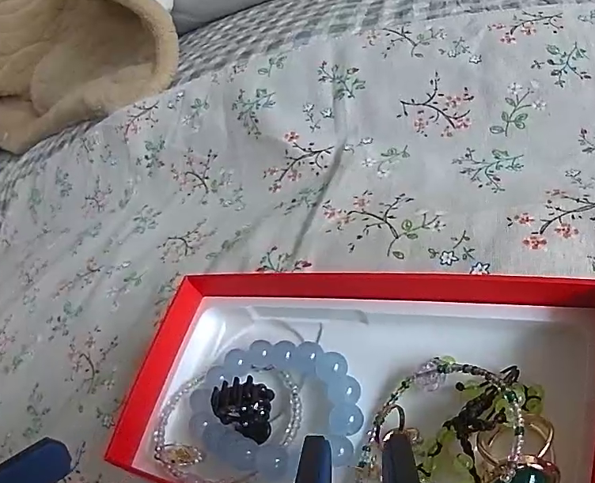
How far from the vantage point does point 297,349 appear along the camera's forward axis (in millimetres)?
182

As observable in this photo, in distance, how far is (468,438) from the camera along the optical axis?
0.415 feet

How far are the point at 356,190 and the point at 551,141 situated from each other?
13.1 centimetres

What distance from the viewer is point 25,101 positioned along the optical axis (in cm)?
86.8

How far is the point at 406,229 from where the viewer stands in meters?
0.26

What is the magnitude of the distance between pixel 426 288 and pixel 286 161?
23.4 centimetres

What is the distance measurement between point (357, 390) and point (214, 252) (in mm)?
194

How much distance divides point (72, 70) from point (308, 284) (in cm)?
75.9

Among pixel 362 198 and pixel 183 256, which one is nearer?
pixel 362 198

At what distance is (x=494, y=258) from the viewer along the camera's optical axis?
217 mm

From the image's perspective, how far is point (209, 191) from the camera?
418 millimetres

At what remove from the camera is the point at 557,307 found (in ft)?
0.48

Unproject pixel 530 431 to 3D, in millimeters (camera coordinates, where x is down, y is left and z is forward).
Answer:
(52, -65, 118)

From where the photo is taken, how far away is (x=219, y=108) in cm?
43.8

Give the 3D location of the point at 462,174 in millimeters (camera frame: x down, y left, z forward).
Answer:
(-44, -100, 288)

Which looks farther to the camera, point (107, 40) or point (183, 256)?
point (107, 40)

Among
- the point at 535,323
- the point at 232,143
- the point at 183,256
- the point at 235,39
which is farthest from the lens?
the point at 235,39

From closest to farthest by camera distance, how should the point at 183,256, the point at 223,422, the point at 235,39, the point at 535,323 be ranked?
the point at 535,323
the point at 223,422
the point at 183,256
the point at 235,39

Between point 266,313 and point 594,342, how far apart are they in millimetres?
132

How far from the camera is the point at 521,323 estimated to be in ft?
0.49

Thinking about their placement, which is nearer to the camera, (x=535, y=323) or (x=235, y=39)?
(x=535, y=323)

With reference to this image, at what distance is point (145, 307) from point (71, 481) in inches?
4.97

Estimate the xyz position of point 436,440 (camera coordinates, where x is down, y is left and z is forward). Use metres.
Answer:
(0.063, -0.044, 0.141)
